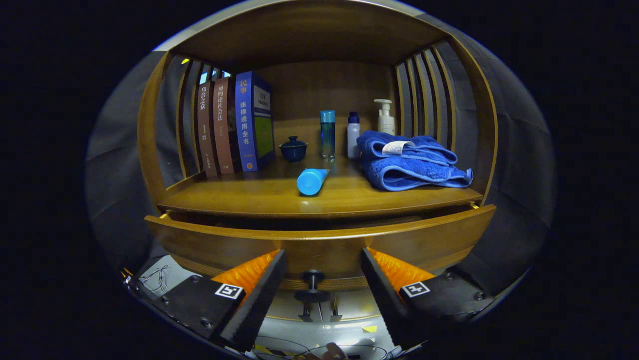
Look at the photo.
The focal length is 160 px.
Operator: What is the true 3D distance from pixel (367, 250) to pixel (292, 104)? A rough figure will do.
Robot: around 47 cm
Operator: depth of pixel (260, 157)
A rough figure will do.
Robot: around 36 cm
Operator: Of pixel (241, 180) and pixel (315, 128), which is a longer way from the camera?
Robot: pixel (315, 128)
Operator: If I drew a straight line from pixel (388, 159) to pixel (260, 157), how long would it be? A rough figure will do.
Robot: around 28 cm
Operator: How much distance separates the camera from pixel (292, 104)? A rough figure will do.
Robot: around 42 cm
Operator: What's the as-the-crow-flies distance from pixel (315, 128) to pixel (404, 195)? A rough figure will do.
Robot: around 36 cm
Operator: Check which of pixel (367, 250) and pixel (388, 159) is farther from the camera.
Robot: pixel (388, 159)
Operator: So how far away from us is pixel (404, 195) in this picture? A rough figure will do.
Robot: around 20 cm
